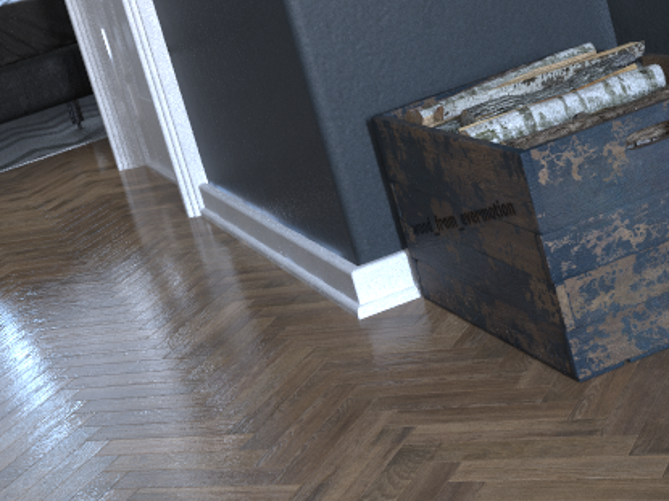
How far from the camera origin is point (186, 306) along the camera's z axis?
279 cm

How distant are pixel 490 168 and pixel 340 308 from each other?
2.06 feet

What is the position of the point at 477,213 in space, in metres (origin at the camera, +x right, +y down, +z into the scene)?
(0.20, -0.05, 2.08)

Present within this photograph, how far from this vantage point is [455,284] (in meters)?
2.27

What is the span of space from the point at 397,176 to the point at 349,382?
37cm

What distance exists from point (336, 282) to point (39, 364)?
596mm

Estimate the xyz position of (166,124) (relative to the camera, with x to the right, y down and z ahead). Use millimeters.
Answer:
(-407, -305, 3447)

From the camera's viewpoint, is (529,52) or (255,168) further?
(255,168)

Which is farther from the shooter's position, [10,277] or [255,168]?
[10,277]

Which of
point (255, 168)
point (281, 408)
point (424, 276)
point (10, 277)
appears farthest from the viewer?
point (10, 277)

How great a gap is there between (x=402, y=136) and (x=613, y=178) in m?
0.44

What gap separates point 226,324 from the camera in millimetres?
2612

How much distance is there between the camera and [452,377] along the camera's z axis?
2091mm

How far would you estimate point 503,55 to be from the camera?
8.13 ft

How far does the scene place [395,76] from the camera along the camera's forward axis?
2419mm

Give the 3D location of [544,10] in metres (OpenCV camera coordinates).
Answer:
(0.36, -0.41, 2.49)

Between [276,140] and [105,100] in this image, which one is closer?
[276,140]

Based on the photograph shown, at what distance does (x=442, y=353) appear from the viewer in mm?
2192

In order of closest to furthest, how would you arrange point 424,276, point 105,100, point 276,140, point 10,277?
1. point 424,276
2. point 276,140
3. point 10,277
4. point 105,100

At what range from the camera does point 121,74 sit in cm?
425

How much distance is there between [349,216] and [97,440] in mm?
569

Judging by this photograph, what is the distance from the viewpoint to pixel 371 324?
2402 mm

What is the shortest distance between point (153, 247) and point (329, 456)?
1471 millimetres
